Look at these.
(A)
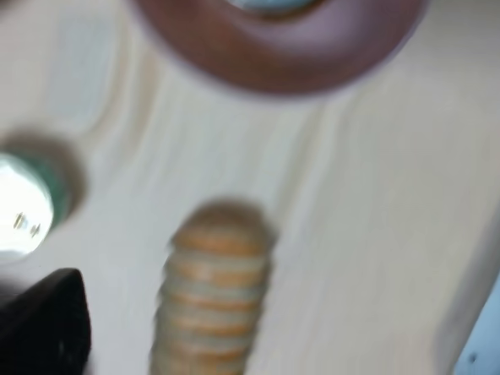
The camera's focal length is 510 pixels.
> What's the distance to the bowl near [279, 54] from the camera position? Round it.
31 cm.
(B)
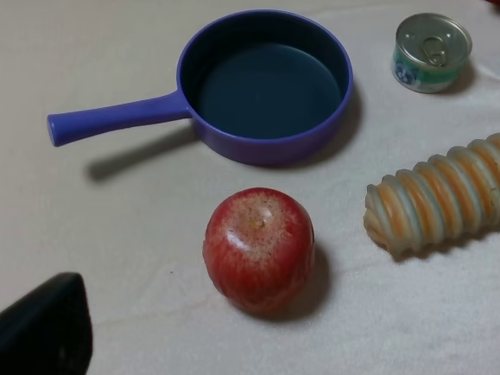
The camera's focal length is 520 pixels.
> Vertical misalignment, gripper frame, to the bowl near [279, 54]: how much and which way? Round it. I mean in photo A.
2 cm up.
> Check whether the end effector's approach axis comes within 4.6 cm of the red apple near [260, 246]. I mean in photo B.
No.
